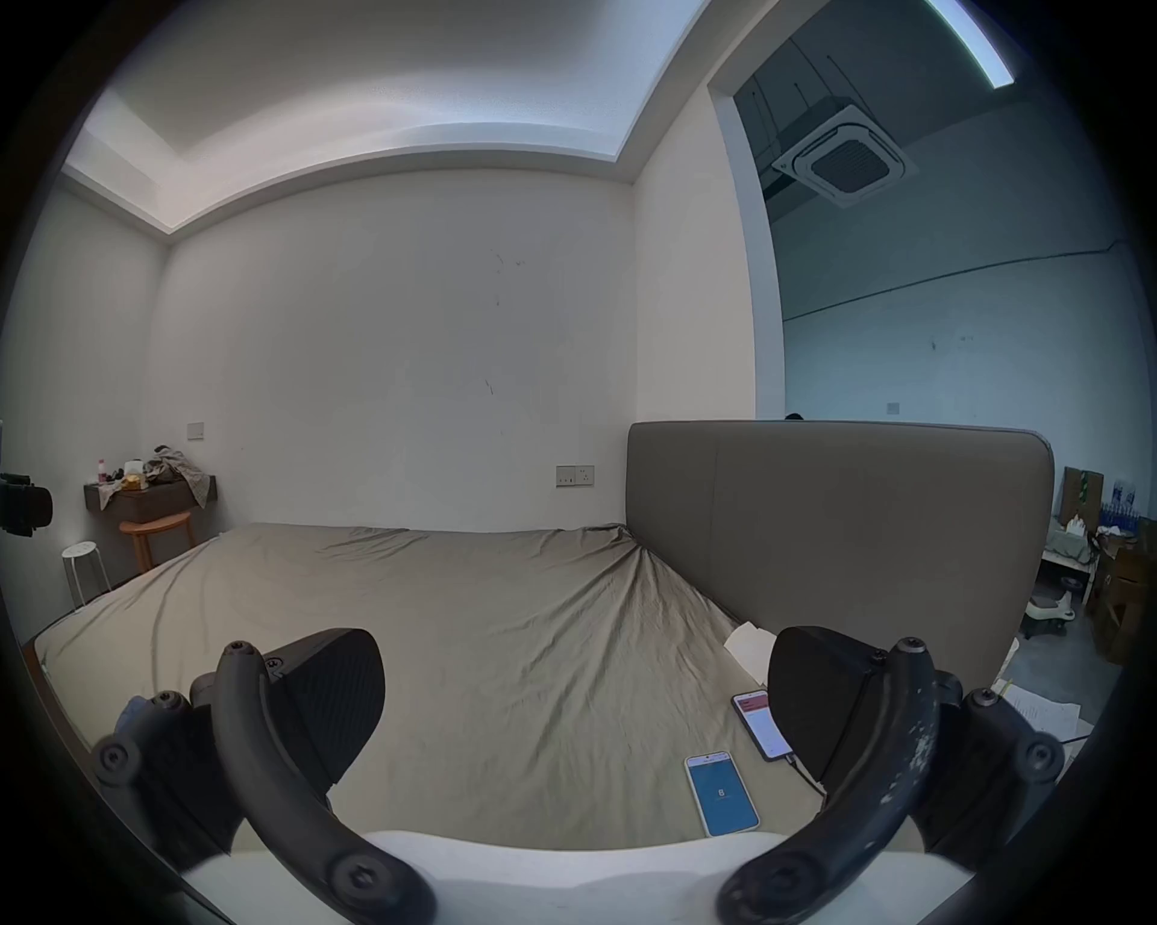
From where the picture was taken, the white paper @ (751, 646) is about 60 centimeters away.
